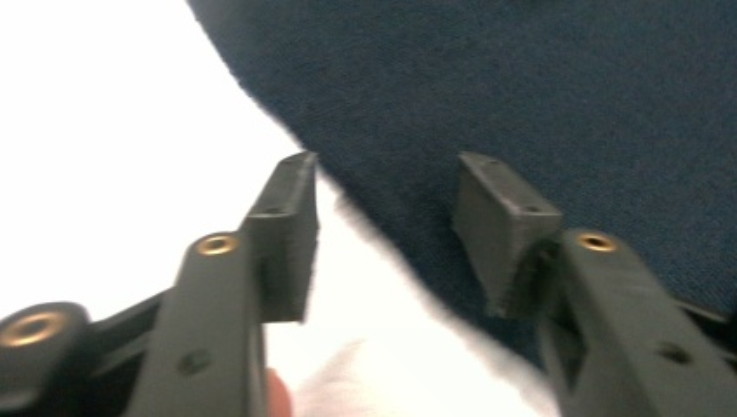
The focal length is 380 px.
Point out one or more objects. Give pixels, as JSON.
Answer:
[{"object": "white sheet", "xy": [105, 157]}]

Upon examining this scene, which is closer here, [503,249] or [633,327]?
[633,327]

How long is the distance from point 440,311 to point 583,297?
0.236 feet

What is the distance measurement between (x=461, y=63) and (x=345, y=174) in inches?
2.87

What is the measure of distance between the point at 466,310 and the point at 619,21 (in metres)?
0.150

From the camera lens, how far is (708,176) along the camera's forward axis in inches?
5.95

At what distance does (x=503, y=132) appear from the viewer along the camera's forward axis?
0.154 m

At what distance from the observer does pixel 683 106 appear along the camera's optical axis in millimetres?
161

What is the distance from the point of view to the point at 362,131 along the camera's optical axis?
0.146m

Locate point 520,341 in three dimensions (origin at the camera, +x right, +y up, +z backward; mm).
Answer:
(51, -44, -124)

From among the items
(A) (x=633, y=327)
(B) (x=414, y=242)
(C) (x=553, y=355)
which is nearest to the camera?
(A) (x=633, y=327)

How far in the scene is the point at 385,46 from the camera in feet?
0.522

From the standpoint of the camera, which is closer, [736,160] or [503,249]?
[503,249]

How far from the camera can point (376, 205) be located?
0.141m

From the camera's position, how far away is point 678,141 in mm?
157

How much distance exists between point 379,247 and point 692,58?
0.164 metres

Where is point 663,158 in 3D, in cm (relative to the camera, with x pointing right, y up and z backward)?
(12.3, 2.0, -15.4)

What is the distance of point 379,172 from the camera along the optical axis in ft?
0.461
